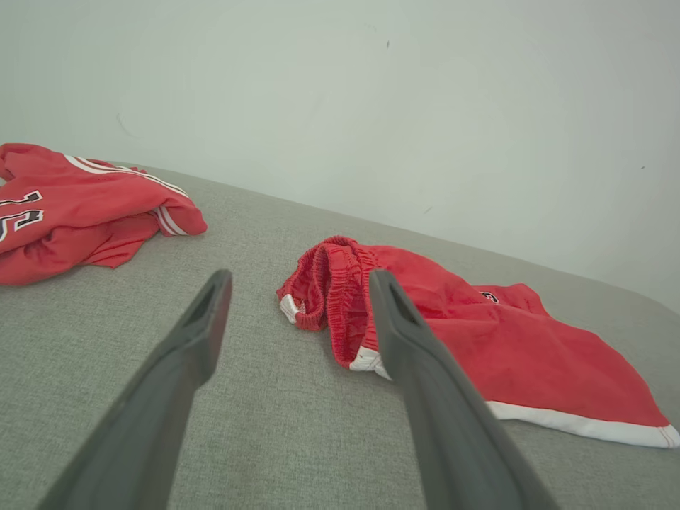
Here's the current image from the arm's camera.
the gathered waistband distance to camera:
24.9 centimeters
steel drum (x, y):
No steel drum visible
